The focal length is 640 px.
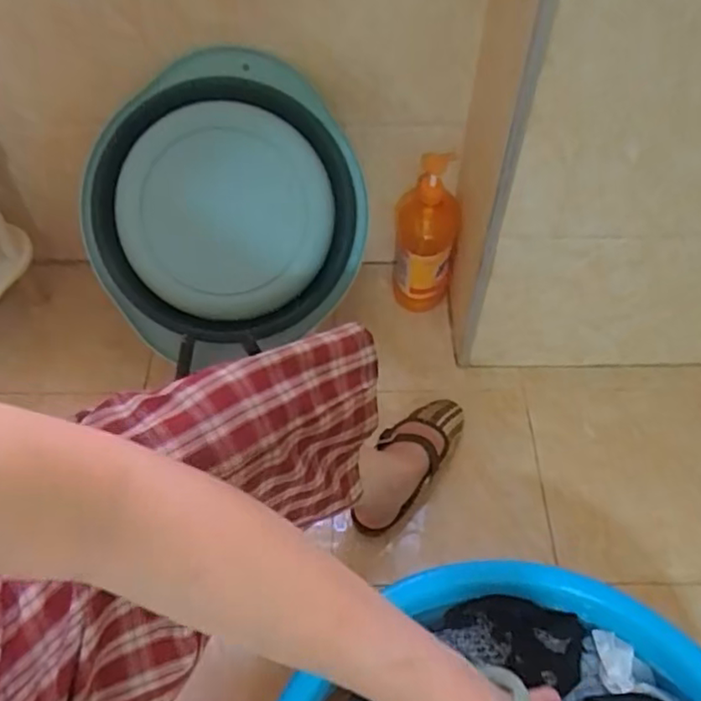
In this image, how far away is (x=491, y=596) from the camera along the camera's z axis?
26.91 inches

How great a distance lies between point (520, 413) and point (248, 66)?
2.074 feet

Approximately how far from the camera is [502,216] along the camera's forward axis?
0.804m

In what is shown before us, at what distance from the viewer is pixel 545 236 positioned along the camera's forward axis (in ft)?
2.674

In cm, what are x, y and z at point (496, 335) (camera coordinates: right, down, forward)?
(22.1, -2.2, 96.8)

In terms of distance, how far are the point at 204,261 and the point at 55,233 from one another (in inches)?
16.18

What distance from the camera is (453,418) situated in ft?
3.090

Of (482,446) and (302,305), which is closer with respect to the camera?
(302,305)

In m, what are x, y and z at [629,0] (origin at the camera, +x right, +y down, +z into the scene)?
(0.252, -0.316, 0.579)

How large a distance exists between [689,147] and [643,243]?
13.3cm

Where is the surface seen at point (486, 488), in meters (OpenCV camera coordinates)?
(0.195, 0.198, 0.921)

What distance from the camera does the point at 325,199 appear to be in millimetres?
852

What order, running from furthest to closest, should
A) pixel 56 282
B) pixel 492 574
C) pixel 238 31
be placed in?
1. pixel 56 282
2. pixel 238 31
3. pixel 492 574

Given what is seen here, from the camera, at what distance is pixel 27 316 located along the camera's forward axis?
1.067 m

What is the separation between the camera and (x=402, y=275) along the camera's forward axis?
1.065m

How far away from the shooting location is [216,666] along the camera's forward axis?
0.790 metres

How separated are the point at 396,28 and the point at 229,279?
0.414 m

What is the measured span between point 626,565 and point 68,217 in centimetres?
100.0

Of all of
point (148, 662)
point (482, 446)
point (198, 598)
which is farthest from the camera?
point (482, 446)

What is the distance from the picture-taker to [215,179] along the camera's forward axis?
839mm

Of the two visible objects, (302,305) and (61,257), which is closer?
(302,305)

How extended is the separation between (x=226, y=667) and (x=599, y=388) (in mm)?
668

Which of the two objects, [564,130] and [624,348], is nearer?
[564,130]
